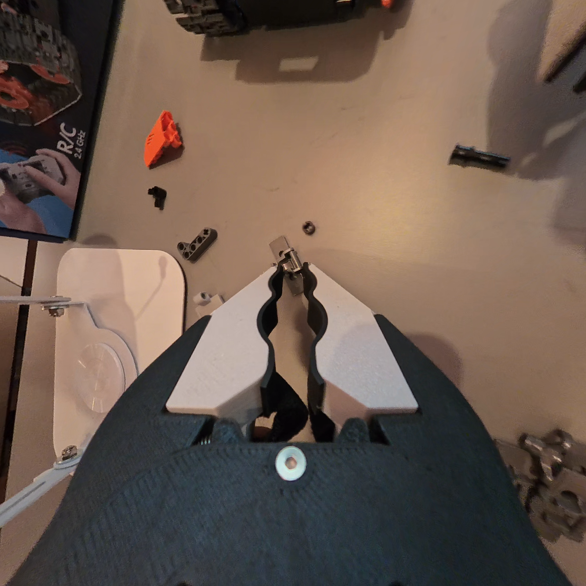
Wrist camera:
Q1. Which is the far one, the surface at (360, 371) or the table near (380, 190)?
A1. table near (380, 190)

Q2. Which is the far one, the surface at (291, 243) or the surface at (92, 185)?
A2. surface at (92, 185)

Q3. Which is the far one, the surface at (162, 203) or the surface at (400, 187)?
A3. surface at (162, 203)

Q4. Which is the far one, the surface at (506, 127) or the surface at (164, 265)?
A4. surface at (164, 265)

